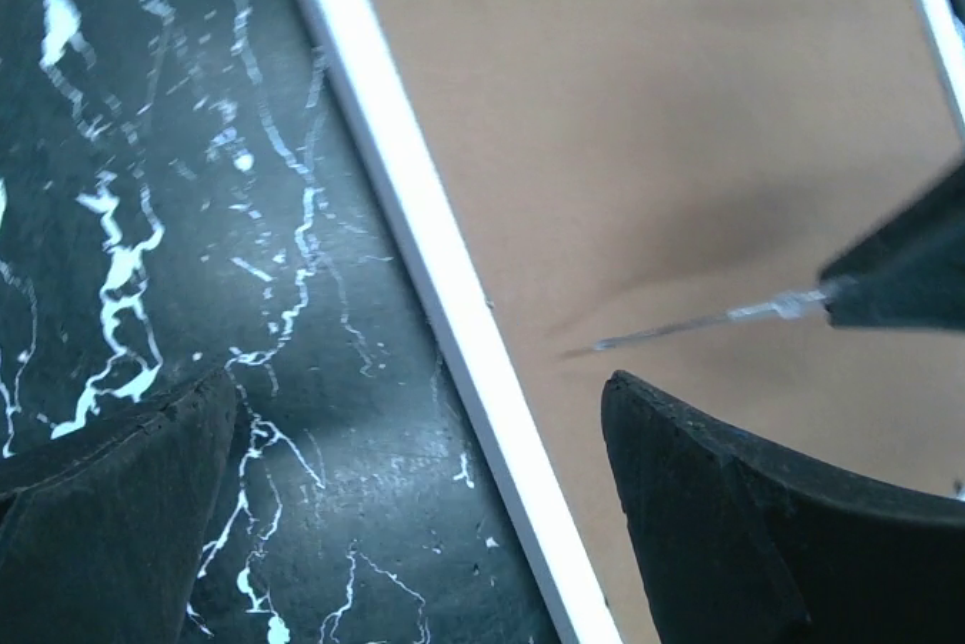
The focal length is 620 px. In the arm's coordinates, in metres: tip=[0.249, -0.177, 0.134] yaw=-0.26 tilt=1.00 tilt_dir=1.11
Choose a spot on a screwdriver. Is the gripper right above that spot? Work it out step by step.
Screwdriver: at (717, 320)
Where the gripper would land: (339, 374)
Gap right in the image: about 0.175 m
Gap up in the image: about 0.025 m
Image right, in the arm's axes = (cos(yaw), sin(yaw)) = (cos(-0.26), sin(-0.26)) = (0.966, -0.257)
Image up, in the arm's axes = (-sin(yaw), cos(yaw)) = (0.257, 0.966)
Move = gap right * image right + gap up * image up = 0.175 * (0.966, -0.257) + 0.025 * (0.257, 0.966) = (0.175, -0.021) m
New position = tip + move = (0.249, -0.177) + (0.175, -0.021) = (0.424, -0.198) m
Distance to move = sqrt(0.175^2 + (-0.021)^2) = 0.176 m
Lined up (within 0.02 m)? 0.176 >= 0.02, so no
